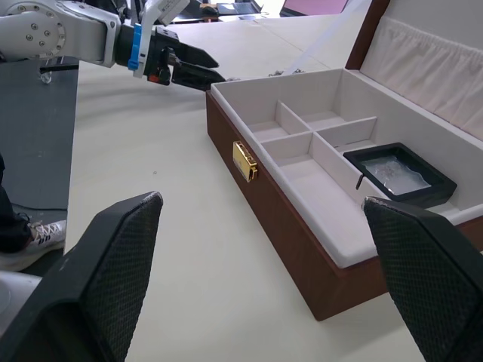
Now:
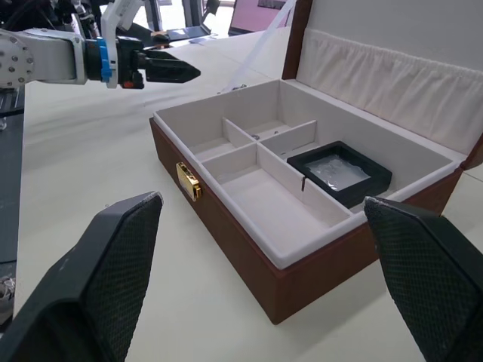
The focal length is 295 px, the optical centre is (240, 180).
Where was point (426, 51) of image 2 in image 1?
out of view
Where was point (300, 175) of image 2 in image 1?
[358, 172]
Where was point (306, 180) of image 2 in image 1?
[364, 179]
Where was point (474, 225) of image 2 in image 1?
out of view
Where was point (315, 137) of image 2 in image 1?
[372, 135]
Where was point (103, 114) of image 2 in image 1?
hidden
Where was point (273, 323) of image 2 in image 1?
[316, 319]
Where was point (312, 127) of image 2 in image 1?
[371, 123]
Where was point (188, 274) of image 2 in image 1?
[232, 255]
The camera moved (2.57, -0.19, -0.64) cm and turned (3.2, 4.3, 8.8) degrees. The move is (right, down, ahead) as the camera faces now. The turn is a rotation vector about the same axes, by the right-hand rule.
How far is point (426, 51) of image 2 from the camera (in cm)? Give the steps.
In image 1: out of view, so can't triangulate
Depth by eye ≈ 23.8 cm
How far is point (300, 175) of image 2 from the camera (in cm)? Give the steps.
In image 1: (358, 172)
Lens distortion: small
Corrected for the turn = (358, 172) rotated by (-3.2, -4.3, -8.8) degrees = (332, 173)
Shift in x = 332 - 300 = 32 px
Pixels from centre = 332 - 240 = 92 px
Depth = (focal length * move right - pixels from centre * move ahead) / shift = (295 * 2.57 - 92 * (-0.64)) / 32 = (758.15 - (-58.88)) / 32 = 817.03 / 32 = 25.5 cm
